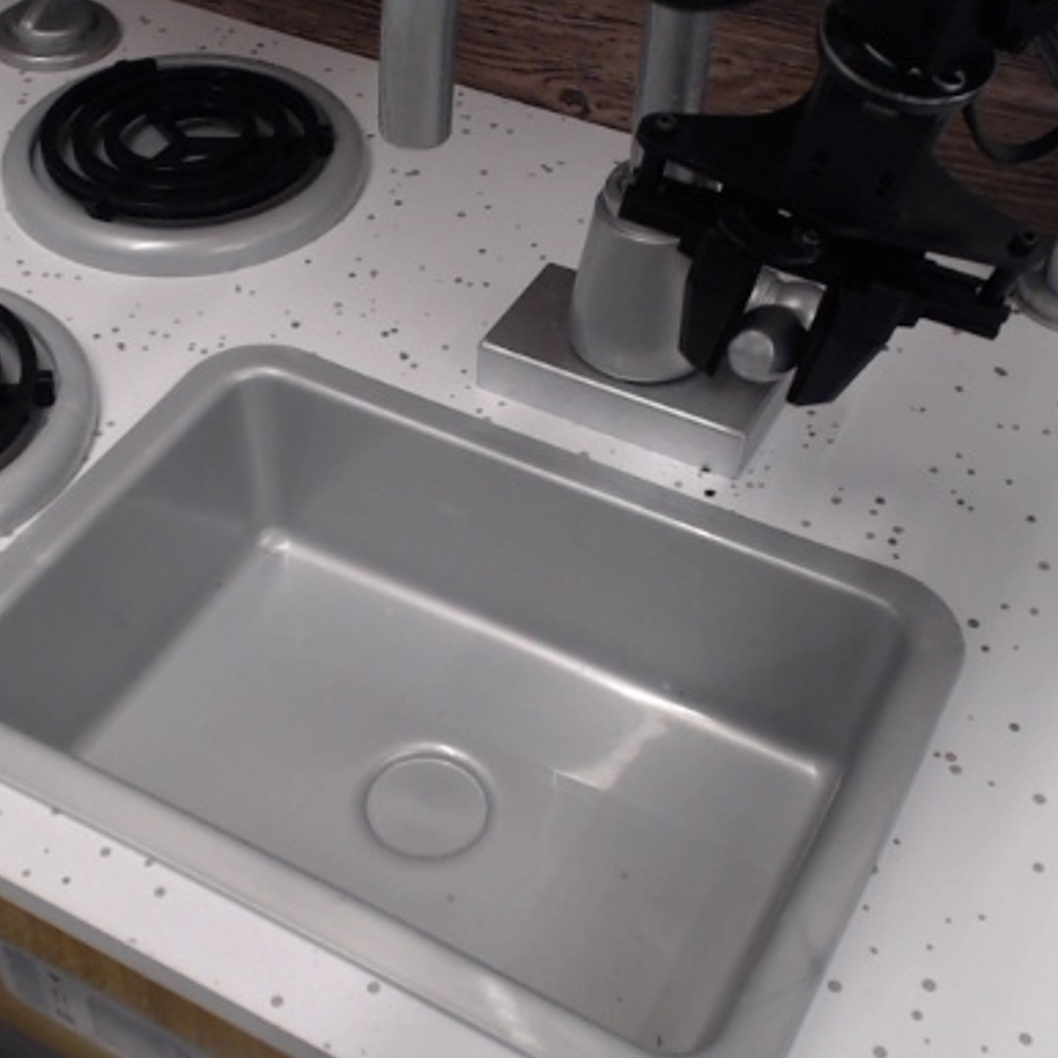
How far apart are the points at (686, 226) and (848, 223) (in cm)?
4.3
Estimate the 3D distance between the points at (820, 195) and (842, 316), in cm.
3.9
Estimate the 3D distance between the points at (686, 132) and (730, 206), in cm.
2.1
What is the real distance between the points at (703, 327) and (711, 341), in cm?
0.5
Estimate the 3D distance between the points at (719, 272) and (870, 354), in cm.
4.5
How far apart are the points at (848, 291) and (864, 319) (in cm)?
0.8
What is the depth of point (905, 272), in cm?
41.5
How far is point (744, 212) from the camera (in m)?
0.418
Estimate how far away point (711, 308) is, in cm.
43.5
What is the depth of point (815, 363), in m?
0.451
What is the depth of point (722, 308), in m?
0.433
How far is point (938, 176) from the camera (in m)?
0.416
